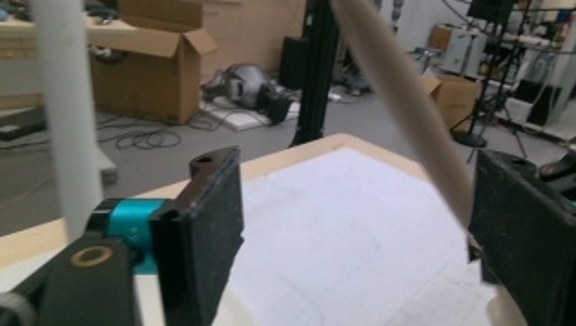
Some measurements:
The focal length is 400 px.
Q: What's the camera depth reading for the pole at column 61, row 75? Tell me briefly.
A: About 0.177 m from the camera.
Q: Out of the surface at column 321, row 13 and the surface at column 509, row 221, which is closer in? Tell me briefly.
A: The surface at column 509, row 221 is closer.
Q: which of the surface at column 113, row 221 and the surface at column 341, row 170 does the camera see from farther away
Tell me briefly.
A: My answer is the surface at column 341, row 170.
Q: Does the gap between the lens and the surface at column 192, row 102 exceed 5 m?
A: no
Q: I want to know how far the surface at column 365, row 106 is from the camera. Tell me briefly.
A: Close to 3.094 m.
